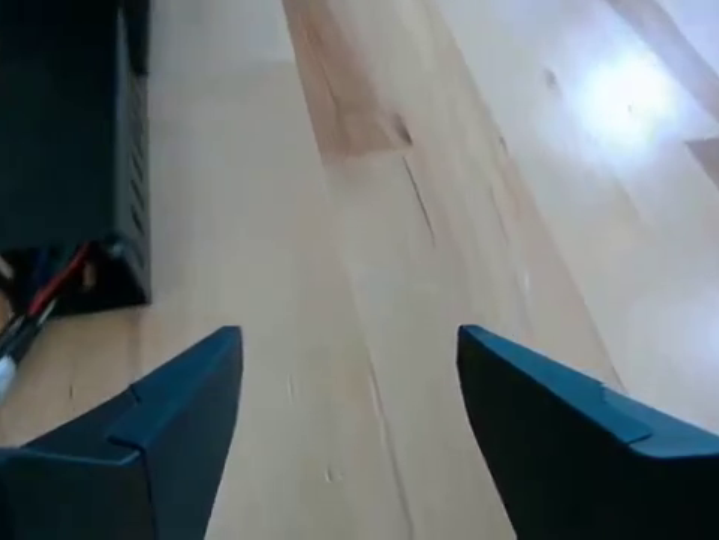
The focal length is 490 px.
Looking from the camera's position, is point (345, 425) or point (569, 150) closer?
point (345, 425)

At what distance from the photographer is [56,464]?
0.04 m

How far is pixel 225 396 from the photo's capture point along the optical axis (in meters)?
0.09

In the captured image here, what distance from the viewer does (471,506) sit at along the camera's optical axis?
0.16m

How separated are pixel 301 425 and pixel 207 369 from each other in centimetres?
9.8

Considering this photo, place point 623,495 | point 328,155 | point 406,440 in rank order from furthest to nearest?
point 328,155, point 406,440, point 623,495

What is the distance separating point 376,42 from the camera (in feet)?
0.90

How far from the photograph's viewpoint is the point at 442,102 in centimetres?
25.0

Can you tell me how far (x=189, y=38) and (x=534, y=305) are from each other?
224 millimetres

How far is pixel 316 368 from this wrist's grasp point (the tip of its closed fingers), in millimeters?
74

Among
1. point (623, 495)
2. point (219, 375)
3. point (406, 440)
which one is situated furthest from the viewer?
point (406, 440)

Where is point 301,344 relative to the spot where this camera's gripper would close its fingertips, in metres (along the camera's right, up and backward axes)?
(-0.024, -0.009, -0.074)

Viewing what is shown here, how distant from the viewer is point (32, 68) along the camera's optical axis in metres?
0.19

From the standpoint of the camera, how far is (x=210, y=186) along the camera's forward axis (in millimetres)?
217

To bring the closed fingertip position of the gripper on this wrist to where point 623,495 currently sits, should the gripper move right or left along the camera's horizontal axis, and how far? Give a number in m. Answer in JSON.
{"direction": "right", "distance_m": 0.030}

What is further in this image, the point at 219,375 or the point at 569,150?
the point at 569,150

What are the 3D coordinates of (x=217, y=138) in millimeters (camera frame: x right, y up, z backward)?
(-68, 63, -230)

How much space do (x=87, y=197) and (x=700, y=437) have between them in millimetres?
179

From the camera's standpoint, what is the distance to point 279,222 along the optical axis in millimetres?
210

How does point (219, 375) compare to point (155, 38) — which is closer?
point (219, 375)

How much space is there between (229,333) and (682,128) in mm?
254

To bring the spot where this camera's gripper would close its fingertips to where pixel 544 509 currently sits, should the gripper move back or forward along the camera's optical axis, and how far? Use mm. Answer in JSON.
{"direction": "back", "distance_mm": 32}

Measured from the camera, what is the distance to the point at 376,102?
24.9 cm

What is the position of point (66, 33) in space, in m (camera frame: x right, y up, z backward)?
(-0.126, 0.102, -0.200)

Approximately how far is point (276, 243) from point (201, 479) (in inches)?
5.36

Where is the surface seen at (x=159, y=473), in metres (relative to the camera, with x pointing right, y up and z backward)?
(-0.025, -0.026, -0.060)
